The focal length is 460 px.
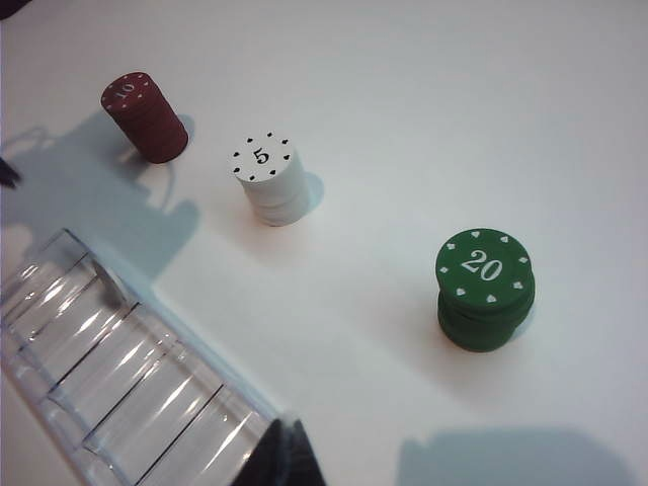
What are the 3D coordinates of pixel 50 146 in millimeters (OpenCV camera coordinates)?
(-242, -83, 400)

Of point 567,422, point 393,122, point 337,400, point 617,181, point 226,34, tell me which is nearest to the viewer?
point 567,422

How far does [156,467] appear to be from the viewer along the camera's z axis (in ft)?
0.775

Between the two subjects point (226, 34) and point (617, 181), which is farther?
point (226, 34)

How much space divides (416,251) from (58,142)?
328 mm

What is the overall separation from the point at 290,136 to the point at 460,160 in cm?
12.5

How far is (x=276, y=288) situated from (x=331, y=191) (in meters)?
0.075

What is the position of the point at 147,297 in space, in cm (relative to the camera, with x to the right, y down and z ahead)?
(-11.6, 3.5, 29.3)

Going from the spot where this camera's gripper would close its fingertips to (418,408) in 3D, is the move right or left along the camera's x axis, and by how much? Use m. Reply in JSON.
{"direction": "right", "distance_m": 0.052}

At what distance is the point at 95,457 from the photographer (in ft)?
0.804

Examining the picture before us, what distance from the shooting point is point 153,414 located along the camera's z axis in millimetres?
251

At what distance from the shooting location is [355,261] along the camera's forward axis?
273mm

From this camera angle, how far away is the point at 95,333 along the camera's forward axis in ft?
0.940

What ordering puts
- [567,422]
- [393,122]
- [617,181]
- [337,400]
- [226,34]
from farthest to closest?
[226,34] → [393,122] → [617,181] → [337,400] → [567,422]

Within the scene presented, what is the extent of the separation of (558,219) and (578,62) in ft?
0.427

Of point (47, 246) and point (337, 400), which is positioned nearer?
point (337, 400)

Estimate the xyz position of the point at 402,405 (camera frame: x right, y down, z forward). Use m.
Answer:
(0.036, 0.080, 0.226)

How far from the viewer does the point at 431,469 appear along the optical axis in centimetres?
20.9

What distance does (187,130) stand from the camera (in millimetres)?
371

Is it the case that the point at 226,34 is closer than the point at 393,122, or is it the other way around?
the point at 393,122

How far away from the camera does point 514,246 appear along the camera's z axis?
19.7 cm

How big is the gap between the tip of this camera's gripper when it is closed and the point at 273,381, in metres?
0.157

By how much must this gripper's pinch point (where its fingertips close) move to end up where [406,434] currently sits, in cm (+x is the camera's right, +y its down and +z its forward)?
(4.5, 5.4, 12.3)

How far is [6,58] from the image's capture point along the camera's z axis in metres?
0.504

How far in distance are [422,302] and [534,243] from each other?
7.0 centimetres

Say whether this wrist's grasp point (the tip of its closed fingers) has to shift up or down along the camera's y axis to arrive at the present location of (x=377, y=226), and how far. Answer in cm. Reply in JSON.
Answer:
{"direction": "up", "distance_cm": 4.7}

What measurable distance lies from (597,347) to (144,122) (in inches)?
12.10
